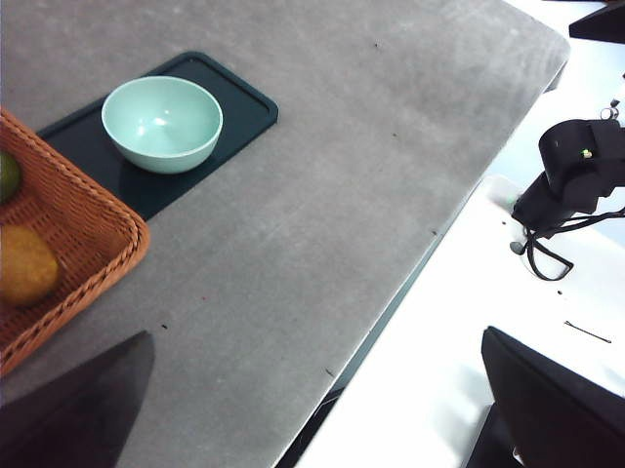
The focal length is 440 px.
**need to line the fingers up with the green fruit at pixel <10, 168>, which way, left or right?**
Left.

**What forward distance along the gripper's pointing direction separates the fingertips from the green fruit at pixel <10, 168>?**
11.9 inches.

